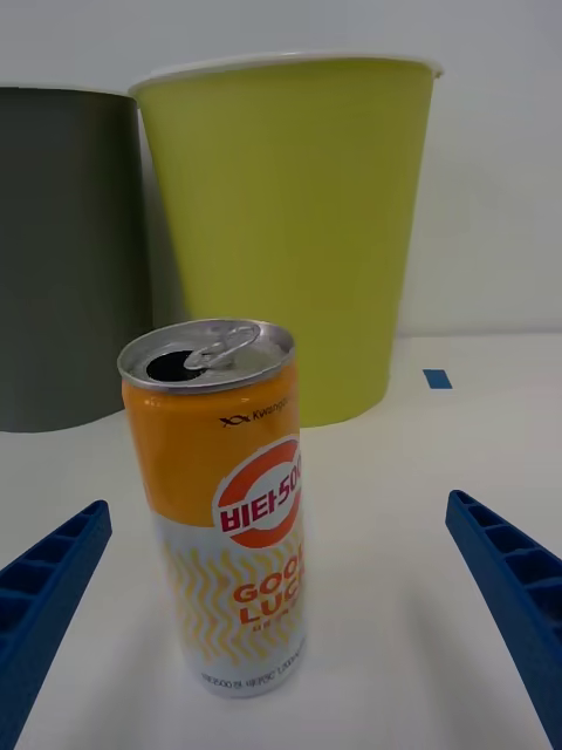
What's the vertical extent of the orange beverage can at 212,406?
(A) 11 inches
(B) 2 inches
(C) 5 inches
C
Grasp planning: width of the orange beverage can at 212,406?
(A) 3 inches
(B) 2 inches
B
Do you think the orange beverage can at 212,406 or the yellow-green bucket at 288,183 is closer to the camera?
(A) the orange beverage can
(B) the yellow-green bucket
A
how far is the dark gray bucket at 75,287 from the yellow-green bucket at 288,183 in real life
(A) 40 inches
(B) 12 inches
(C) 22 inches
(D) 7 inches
D
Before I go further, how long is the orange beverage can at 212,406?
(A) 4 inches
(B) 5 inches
B
